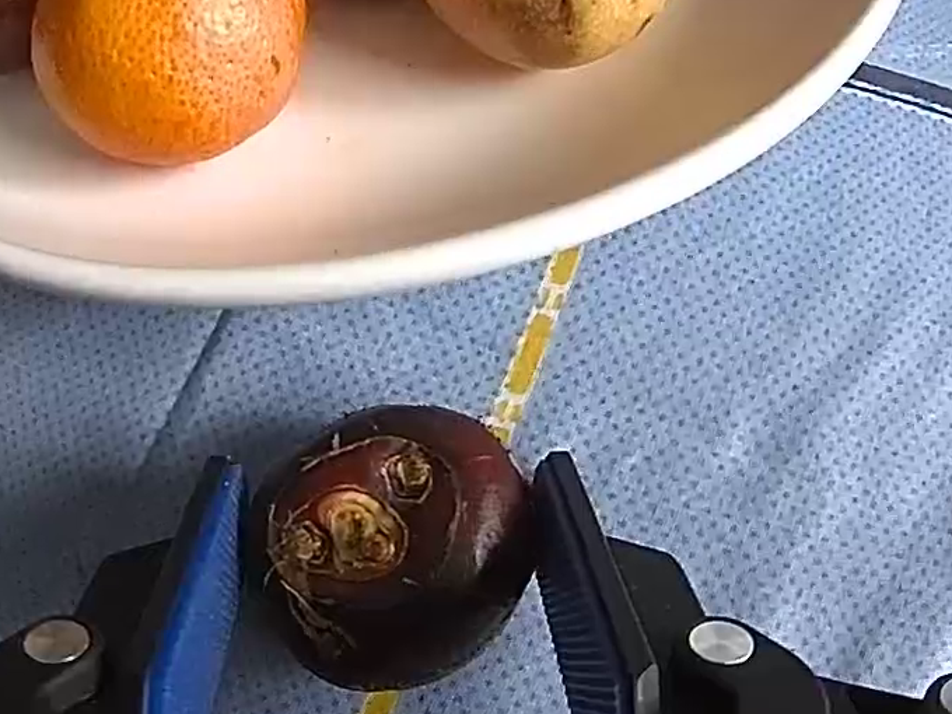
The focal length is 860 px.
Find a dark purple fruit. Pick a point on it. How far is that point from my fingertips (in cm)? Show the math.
Where the fingertips would meet: pixel (400, 501), depth ≈ 12.9 cm
Dark purple fruit: pixel (391, 543), depth ≈ 10.5 cm
Forward = object depth − fingertip depth = 10.5 − 12.9 = -2.4 cm
Right of the fingertips ≈ -0.1 cm
Down from the fingertips ≈ -0.1 cm
Total distance = √(forward² + right² + down²) = √((-2.4)² + (-0.1)² + (-0.1)²) = 2.4 cm
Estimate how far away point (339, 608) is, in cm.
10.4
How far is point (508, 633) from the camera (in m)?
0.118
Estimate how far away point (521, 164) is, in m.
0.140
